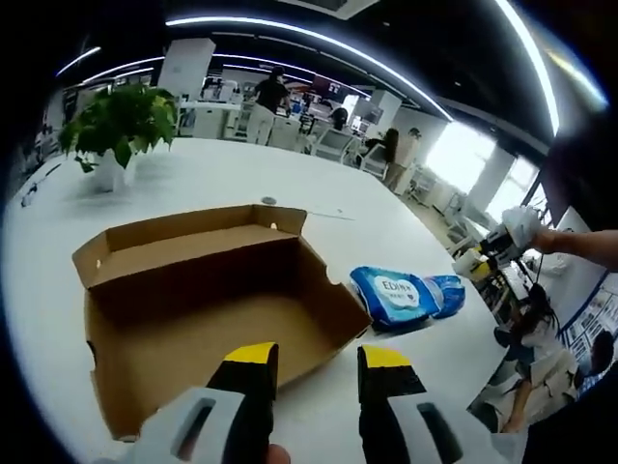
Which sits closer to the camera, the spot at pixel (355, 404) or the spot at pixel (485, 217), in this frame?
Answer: spot at pixel (355, 404)
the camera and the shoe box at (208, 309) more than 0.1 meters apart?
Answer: Yes.
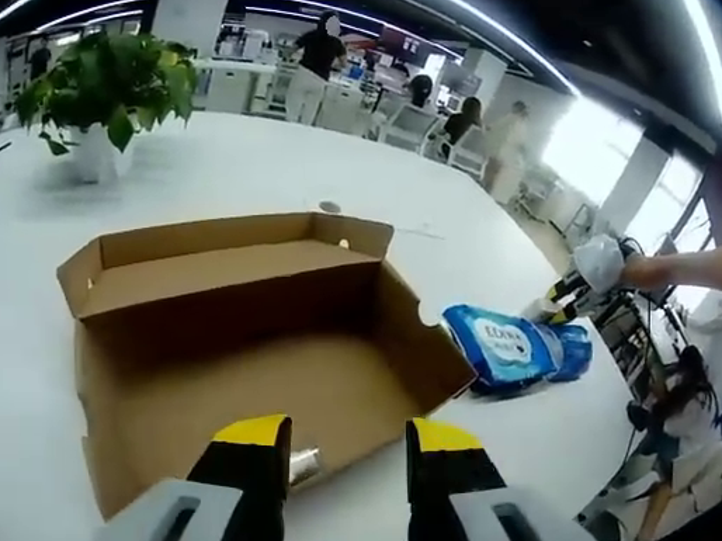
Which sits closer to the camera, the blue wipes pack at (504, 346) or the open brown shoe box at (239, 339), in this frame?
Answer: open brown shoe box
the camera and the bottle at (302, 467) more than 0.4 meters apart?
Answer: No.
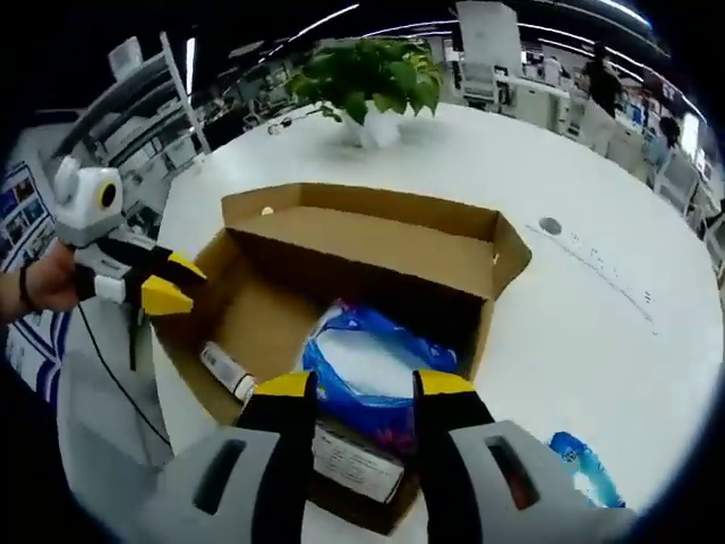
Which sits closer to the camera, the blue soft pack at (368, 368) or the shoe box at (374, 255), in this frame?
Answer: blue soft pack
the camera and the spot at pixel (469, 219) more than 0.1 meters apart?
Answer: Yes.
